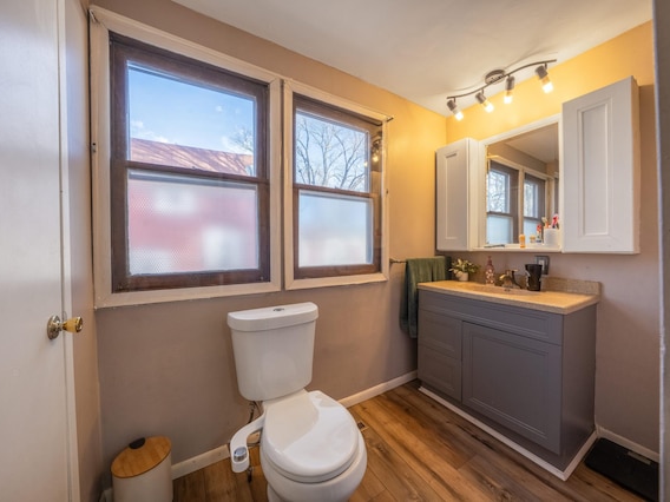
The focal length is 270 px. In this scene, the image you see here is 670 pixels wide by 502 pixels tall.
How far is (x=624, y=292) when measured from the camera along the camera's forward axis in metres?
1.44

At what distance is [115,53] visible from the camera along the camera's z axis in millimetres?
1314

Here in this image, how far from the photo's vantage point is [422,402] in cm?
195

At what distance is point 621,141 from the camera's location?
1.36 meters

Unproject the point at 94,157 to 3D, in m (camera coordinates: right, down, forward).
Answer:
(-1.04, -0.41, 1.22)

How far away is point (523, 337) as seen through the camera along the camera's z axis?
1428 mm

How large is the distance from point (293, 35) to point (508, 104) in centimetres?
164

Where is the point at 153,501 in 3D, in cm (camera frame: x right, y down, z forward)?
(-75, 105, 116)

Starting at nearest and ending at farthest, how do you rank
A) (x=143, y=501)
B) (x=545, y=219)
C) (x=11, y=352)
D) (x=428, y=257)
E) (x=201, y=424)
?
(x=11, y=352), (x=143, y=501), (x=201, y=424), (x=545, y=219), (x=428, y=257)

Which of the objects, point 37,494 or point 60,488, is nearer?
point 37,494

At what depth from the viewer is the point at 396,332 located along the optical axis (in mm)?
2156

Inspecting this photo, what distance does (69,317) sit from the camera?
0.88 metres

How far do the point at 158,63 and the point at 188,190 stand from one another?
2.11ft

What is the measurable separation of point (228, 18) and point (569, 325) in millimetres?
2454

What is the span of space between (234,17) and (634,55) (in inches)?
88.2

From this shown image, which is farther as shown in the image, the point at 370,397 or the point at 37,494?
the point at 370,397

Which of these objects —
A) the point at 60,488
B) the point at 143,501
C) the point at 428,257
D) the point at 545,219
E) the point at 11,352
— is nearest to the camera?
the point at 11,352

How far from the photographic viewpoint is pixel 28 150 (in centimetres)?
66

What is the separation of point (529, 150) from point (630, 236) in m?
0.86

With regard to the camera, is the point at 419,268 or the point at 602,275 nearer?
the point at 602,275

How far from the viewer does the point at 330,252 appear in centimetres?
189

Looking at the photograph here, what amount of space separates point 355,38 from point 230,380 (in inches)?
83.4

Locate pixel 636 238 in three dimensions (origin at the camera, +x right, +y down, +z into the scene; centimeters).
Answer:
(164, -7, 133)
